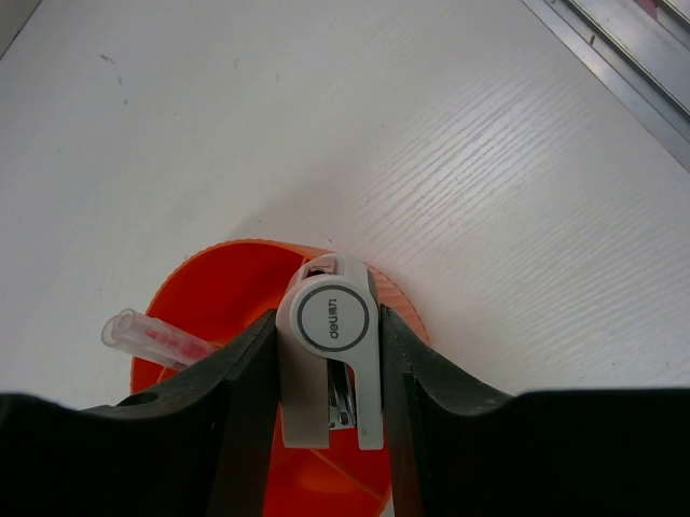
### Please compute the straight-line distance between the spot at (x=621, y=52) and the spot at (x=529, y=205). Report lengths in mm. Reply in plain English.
Straight-line distance, the spot at (x=621, y=52) to the spot at (x=529, y=205): 98 millimeters.

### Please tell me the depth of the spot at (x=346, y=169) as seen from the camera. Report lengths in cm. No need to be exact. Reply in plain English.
The z-distance from the camera to the spot at (x=346, y=169) is 28 centimeters.

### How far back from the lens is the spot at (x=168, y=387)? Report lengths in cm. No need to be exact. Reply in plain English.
In this image, the depth of the spot at (x=168, y=387) is roughly 8 centimeters.

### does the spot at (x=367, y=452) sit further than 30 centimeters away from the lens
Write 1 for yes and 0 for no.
0

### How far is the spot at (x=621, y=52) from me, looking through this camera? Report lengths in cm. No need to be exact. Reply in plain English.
In this image, the depth of the spot at (x=621, y=52) is roughly 23 centimeters.

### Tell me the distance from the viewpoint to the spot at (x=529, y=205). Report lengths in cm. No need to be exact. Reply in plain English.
From the viewpoint of this photo, the spot at (x=529, y=205) is 24 centimeters away.

